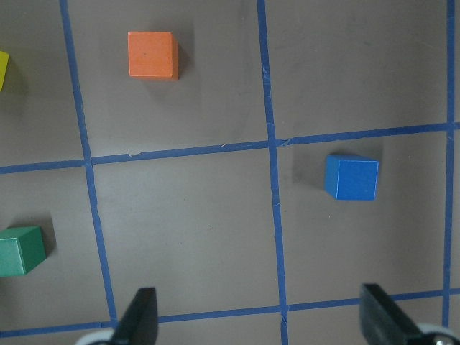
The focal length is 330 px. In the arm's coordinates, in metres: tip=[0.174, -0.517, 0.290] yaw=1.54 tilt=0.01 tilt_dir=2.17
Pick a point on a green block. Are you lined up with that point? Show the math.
Green block: at (21, 244)
Spot straight below the gripper: (239, 192)
Gap right in the image ~ -0.274 m
Gap up in the image ~ -0.052 m
Image right, in the arm's axes = (cos(yaw), sin(yaw)) = (cos(1.54), sin(1.54)) = (0.031, 1.000)
Image up, in the arm's axes = (-sin(yaw), cos(yaw)) = (-1.000, 0.031)
Move = gap right * image right + gap up * image up = -0.274 * (0.031, 1.000) + (-0.052) * (-1.000, 0.031) = (0.044, -0.276) m
Target = tip + move = (0.174, -0.517) + (0.044, -0.276) = (0.218, -0.793) m
Length of the move = sqrt(0.044**2 + (-0.276)**2) = 0.279 m
Lined up (within 0.02 m)? 0.279 >= 0.02, so no
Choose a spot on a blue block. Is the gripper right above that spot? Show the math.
Blue block: at (352, 175)
Spot straight below the gripper: (239, 192)
Gap right in the image ~ 0.134 m
Gap up in the image ~ 0.026 m
Image right, in the arm's axes = (cos(yaw), sin(yaw)) = (cos(1.54), sin(1.54)) = (0.031, 1.000)
Image up, in the arm's axes = (-sin(yaw), cos(yaw)) = (-1.000, 0.031)
Move = gap right * image right + gap up * image up = 0.134 * (0.031, 1.000) + 0.026 * (-1.000, 0.031) = (-0.022, 0.135) m
Target = tip + move = (0.174, -0.517) + (-0.022, 0.135) = (0.152, -0.382) m
Length of the move = sqrt((-0.022)**2 + 0.135**2) = 0.137 m
Lined up (within 0.02 m)? 0.137 >= 0.02, so no
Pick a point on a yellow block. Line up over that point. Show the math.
Yellow block: at (3, 57)
Spot straight below the gripper: (239, 192)
Gap right in the image ~ -0.287 m
Gap up in the image ~ 0.179 m
Image right, in the arm's axes = (cos(yaw), sin(yaw)) = (cos(1.54), sin(1.54)) = (0.031, 1.000)
Image up, in the arm's axes = (-sin(yaw), cos(yaw)) = (-1.000, 0.031)
Move = gap right * image right + gap up * image up = -0.287 * (0.031, 1.000) + 0.179 * (-1.000, 0.031) = (-0.188, -0.281) m
Target = tip + move = (0.174, -0.517) + (-0.188, -0.281) = (-0.014, -0.798) m
Length of the move = sqrt((-0.188)**2 + (-0.281)**2) = 0.338 m
Lined up to begin with (within 0.02 m)? 0.338 >= 0.02, so no
